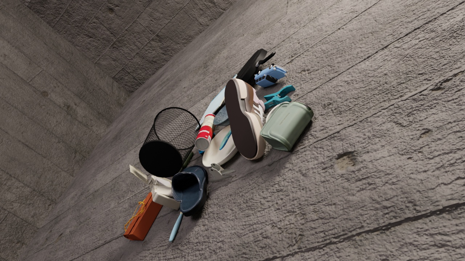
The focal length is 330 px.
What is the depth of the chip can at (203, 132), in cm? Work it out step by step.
Edge pixels: (213, 114), (199, 150)
Actual size parallel to the image plane ≈ 14.0 cm
Size in pixels = √((213 − 199)² + (150 − 114)²) = 39 px
Distance from the camera = focal length × actual size / size in pixels = 330 × 14.0 / 39 = 118.5 cm
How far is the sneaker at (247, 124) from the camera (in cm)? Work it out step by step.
Edge pixels: (238, 78), (255, 159)
Actual size parallel to the image plane ≈ 25.2 cm
Size in pixels = √((255 − 238)² + (159 − 78)²) = 83 px
Distance from the camera = focal length × actual size / size in pixels = 330 × 25.2 / 83 = 100.2 cm
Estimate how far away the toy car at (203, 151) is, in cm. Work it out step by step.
Edge pixels: (214, 132), (199, 153)
Actual size parallel to the image plane ≈ 9.4 cm
Size in pixels = √((214 − 199)² + (153 − 132)²) = 26 px
Distance from the camera = focal length × actual size / size in pixels = 330 × 9.4 / 26 = 119.3 cm
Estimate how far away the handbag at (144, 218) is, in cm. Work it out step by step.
Edge pixels: (151, 192), (125, 238)
Actual size parallel to the image plane ≈ 18.4 cm
Size in pixels = √((151 − 125)² + (238 − 192)²) = 53 px
Distance from the camera = focal length × actual size / size in pixels = 330 × 18.4 / 53 = 114.6 cm
